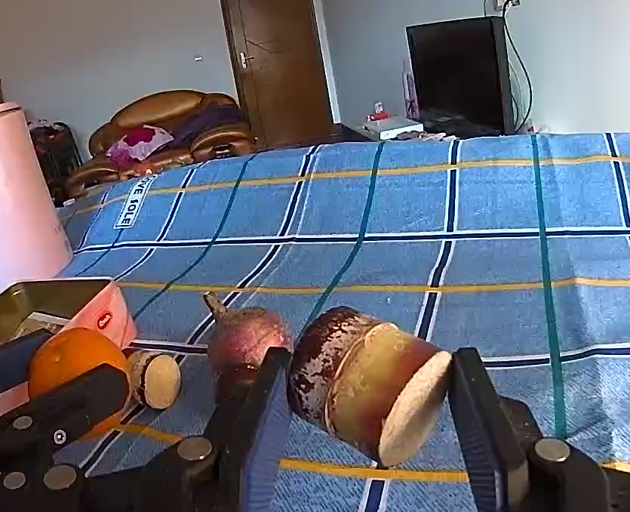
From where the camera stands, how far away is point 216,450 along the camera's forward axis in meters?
0.08

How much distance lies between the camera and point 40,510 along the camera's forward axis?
0.06m

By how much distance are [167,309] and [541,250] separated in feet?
0.98

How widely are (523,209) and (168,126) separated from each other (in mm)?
3688

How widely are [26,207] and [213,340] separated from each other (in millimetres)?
368

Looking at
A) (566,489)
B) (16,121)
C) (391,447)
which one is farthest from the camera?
(16,121)

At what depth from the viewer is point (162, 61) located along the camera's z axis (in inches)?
154.52

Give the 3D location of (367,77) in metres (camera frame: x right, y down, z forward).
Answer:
(0.383, -1.381, 3.390)

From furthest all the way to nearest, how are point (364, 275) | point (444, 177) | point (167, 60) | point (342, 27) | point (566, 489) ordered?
point (167, 60)
point (342, 27)
point (444, 177)
point (364, 275)
point (566, 489)

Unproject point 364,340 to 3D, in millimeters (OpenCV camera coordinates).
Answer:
(11, 20, 108)

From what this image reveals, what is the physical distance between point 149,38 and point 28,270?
4.10 meters

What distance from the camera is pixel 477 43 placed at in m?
1.48

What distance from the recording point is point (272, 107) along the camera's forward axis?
438.5 centimetres

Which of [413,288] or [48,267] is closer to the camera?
[413,288]

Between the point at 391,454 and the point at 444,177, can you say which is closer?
the point at 391,454

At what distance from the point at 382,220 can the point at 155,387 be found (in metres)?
0.24

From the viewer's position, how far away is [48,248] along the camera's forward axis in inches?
19.55

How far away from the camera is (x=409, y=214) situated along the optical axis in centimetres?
40.5

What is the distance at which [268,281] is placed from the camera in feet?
1.23

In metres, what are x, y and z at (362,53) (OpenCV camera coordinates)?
(0.343, -1.569, 3.342)

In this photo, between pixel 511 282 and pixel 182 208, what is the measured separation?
14.48 inches

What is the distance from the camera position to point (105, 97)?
390.1 cm
